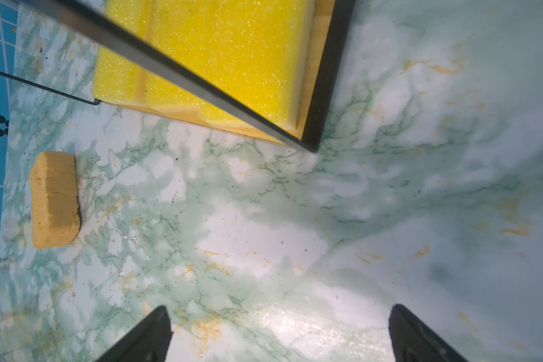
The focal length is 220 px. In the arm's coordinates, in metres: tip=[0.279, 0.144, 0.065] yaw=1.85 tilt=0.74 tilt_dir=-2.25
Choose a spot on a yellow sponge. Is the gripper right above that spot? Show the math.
Yellow sponge: at (53, 178)
Going straight down, the gripper lands at: (317, 283)
Error right in the image: about -0.347 m
Error up in the image: about 0.088 m
Image right, in the arm's axes = (cos(yaw), sin(yaw)) = (cos(1.85), sin(1.85)) = (-0.276, 0.961)
Image up, in the arm's axes = (-sin(yaw), cos(yaw)) = (-0.961, -0.276)
Move = error right * image right + error up * image up = -0.347 * (-0.276, 0.961) + 0.088 * (-0.961, -0.276) = (0.011, -0.358) m
New position = tip + move = (0.279, 0.144) + (0.011, -0.358) = (0.290, -0.214) m
Length of the move = sqrt(0.011^2 + (-0.358)^2) = 0.358 m
Lined up (within 0.02 m)? 0.358 >= 0.02, so no
